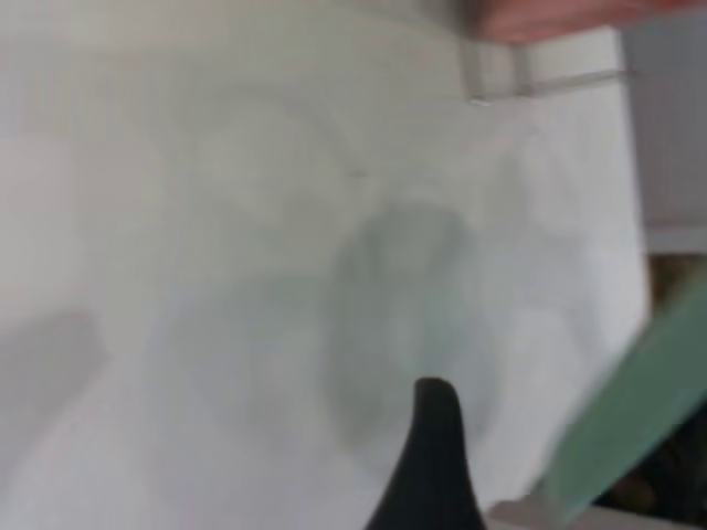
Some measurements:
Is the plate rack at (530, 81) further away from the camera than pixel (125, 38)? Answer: yes
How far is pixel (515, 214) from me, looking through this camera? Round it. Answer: 19 inches
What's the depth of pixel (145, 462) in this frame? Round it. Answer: 9 inches
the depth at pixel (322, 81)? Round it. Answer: 12 inches
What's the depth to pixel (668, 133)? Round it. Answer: 46 inches
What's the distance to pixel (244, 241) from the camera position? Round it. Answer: 11 inches
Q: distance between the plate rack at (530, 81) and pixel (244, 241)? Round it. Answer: 13 inches
